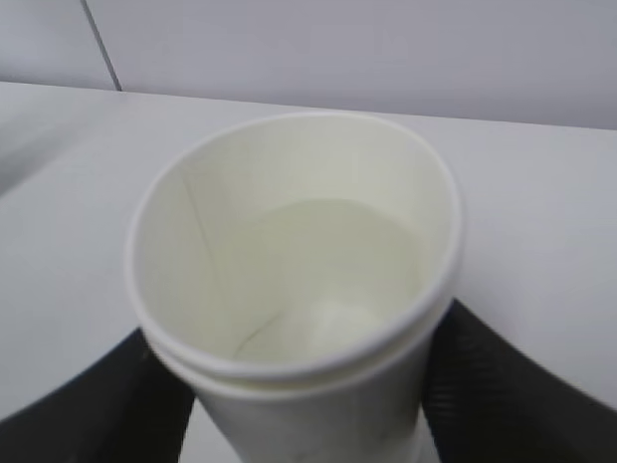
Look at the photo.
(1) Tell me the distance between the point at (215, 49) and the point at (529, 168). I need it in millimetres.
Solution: around 239 millimetres
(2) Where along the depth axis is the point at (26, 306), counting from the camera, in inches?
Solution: around 8.8 inches
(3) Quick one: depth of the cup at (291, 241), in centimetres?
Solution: around 14.5 centimetres
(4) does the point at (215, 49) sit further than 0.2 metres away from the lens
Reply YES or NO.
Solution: YES
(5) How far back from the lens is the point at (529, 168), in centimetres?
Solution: around 23.1 centimetres
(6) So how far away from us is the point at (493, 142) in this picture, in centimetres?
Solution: around 25.5 centimetres
